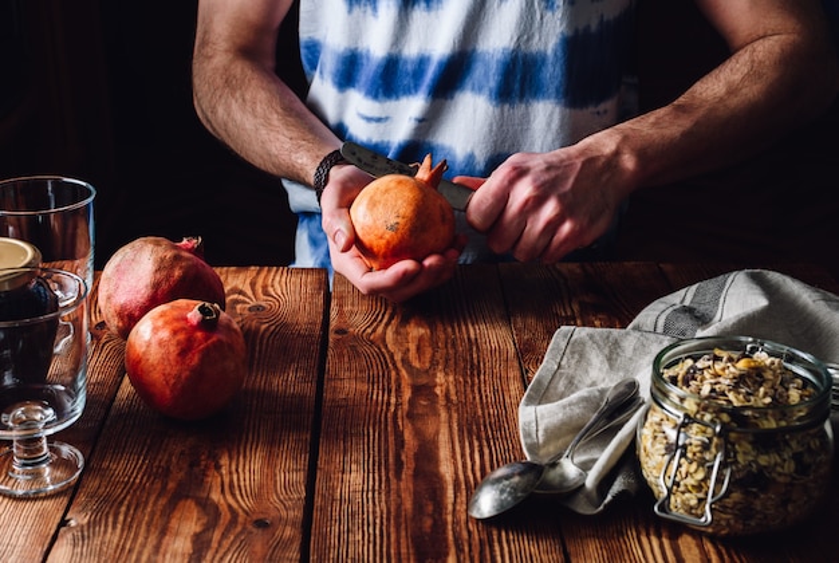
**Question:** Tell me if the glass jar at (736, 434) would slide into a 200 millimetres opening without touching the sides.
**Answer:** yes

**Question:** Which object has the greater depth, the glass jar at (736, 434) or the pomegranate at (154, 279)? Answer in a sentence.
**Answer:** Between the glass jar at (736, 434) and the pomegranate at (154, 279), the more distant from the lens is the pomegranate.

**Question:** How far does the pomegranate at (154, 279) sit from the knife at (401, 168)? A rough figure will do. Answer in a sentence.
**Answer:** The real-world distance between the knife at (401, 168) and the pomegranate at (154, 279) is approximately 246 millimetres.

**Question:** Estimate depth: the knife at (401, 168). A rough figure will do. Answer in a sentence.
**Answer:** In this image, the depth of the knife at (401, 168) is roughly 1309 millimetres.

